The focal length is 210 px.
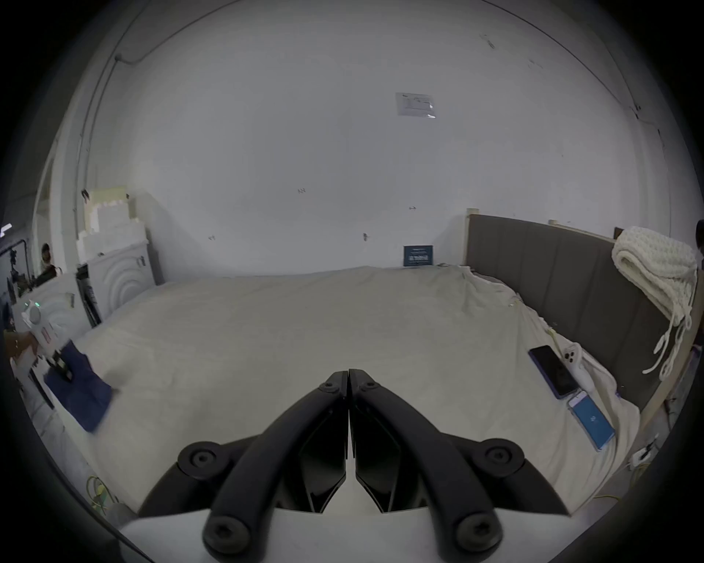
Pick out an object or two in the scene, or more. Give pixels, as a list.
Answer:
- grey headboard (552, 267)
- person (47, 260)
- white cabinet (122, 273)
- cream knitted blanket (656, 267)
- shirt (83, 384)

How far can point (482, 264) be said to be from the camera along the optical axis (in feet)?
2.90

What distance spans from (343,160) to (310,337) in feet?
3.06

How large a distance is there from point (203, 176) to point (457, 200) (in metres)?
1.58

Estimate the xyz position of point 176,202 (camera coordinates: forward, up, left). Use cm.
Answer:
(105.0, 56.1, 124.2)

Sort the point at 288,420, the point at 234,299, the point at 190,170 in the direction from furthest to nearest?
the point at 190,170 → the point at 234,299 → the point at 288,420

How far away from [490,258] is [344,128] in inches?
39.46

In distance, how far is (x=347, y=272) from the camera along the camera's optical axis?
1.11 meters

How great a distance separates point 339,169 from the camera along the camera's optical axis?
1.02 metres

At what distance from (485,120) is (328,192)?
1.12m

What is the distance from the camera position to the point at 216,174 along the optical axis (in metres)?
1.01

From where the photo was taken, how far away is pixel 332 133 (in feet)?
3.12

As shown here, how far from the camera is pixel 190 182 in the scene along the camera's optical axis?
39.83 inches

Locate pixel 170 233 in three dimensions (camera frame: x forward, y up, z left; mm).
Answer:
(1124, 357, 1339)

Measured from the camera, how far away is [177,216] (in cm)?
108.5

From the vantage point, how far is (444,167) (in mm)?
1002

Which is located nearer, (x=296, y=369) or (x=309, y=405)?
(x=309, y=405)

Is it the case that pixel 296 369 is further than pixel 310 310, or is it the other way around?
pixel 310 310
